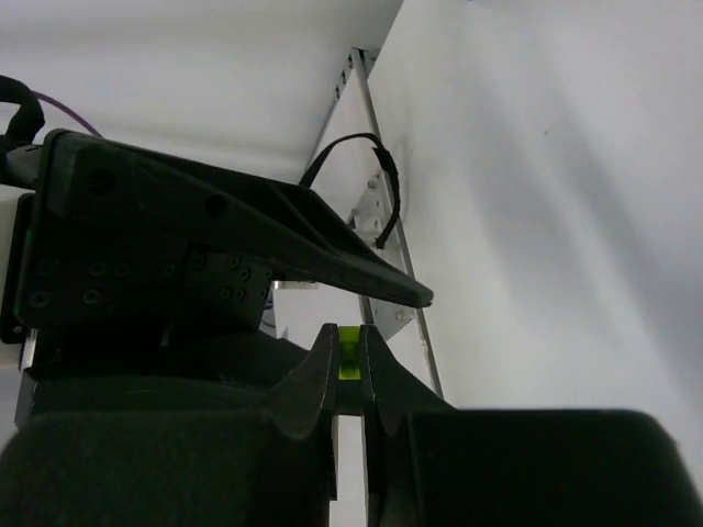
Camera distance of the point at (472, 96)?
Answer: About 38.7 cm
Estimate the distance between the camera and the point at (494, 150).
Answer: About 35.7 cm
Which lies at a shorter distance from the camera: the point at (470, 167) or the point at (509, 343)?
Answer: The point at (509, 343)
